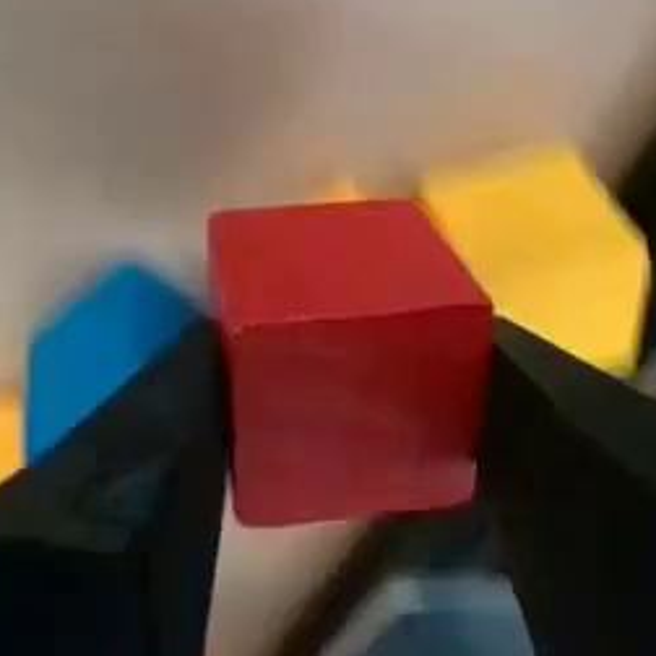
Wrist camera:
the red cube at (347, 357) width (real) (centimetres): 3
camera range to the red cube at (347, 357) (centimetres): 9
